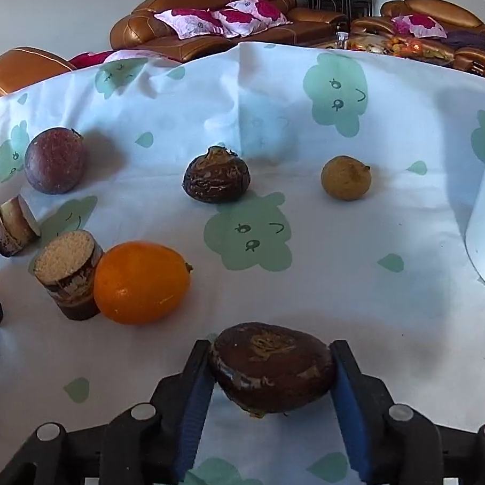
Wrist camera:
Would you mind estimating how wide the dark brown fruit at [269, 368] is? -> I'd say 1.5 inches.
